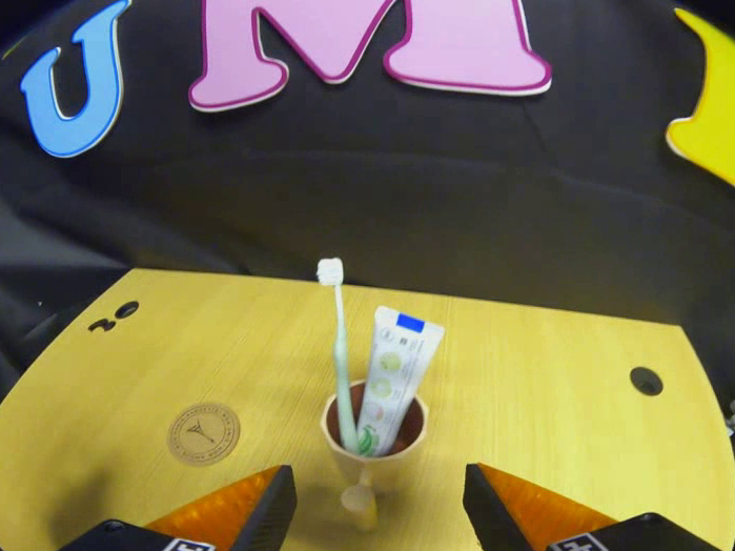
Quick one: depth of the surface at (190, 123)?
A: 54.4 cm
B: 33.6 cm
B
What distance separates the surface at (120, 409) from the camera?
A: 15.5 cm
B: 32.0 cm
B
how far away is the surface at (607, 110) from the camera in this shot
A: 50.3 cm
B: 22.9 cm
B
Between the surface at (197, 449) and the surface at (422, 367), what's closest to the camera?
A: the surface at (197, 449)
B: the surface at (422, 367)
B
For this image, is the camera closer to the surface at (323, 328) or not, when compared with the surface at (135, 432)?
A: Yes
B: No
B
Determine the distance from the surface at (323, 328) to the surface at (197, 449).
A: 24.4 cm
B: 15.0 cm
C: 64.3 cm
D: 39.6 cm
A
